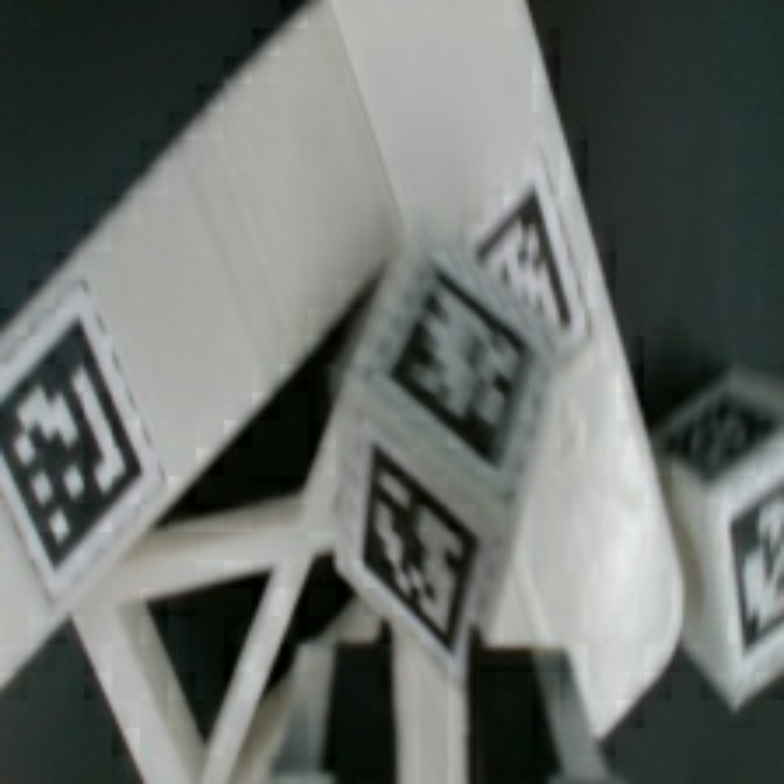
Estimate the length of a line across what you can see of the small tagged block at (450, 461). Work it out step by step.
Actual size ≈ 3.3 cm
Edge pixels: (336, 430), (521, 481)
Apparent size = √((521 - 336)² + (481 - 430)²) = 192 px
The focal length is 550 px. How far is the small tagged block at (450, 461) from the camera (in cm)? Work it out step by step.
Depth = focal length · actual size / apparent size = 550 · 3.3 / 192 = 9.5 cm
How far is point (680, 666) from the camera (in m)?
0.16
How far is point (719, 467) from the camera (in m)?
0.13
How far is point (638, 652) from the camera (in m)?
0.14
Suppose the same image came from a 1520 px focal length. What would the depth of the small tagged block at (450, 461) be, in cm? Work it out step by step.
Depth = focal length · actual size / apparent size = 1520 · 3.3 / 192 = 26.1 cm
